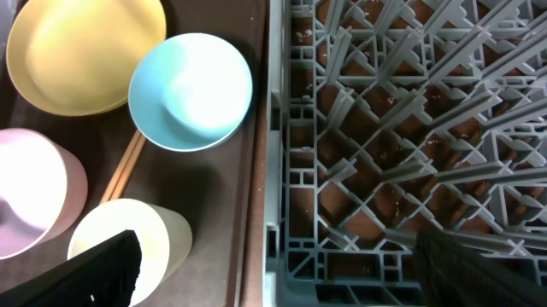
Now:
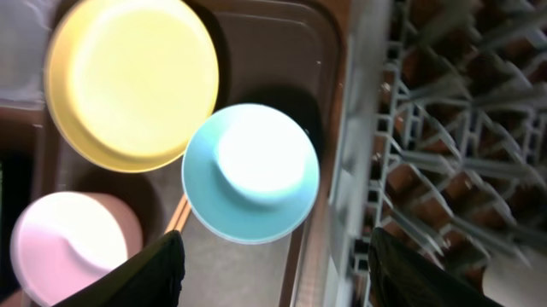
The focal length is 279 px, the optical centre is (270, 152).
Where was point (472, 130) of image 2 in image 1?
[379, 49]
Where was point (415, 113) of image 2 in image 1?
[332, 41]
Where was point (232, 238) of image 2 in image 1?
[176, 149]
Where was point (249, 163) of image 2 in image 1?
[195, 101]
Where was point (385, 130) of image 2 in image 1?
[310, 57]
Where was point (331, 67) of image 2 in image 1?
[260, 20]
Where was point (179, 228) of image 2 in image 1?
[127, 172]
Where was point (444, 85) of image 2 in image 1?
[351, 19]
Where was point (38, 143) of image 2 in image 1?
out of view
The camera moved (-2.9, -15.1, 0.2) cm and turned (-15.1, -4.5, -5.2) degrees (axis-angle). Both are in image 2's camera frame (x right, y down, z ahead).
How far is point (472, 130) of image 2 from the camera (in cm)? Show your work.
Same point in image 1: (379, 49)
Lens distortion: small
Corrected for the turn = (379, 49) rotated by (15.1, 4.5, 5.2) degrees = (438, -38)
Disparity in y = -38 − 130 = -168 px
Pixels from centre = -38 − 152 = -190 px
Depth = (focal length × move down − pixels from centre × move ahead) / disparity = (279 × (-15.1) − (-190) × 0.2) / (-168) = (-4212.9 − (-38)) / (-168) = -4174.9 / (-168) = 24.9 cm
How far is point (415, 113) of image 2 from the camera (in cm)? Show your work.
Same point in image 1: (332, 41)
Lens distortion: small
Corrected for the turn = (332, 41) rotated by (15.1, 4.5, 5.2) degrees = (383, -52)
Disparity in y = -52 − 113 = -165 px
Pixels from centre = -52 − 152 = -204 px
Depth = (focal length × move down − pixels from centre × move ahead) / disparity = (279 × (-15.1) − (-204) × 0.2) / (-165) = (-4212.9 − (-40.8)) / (-165) = -4172.1 / (-165) = 25.3 cm
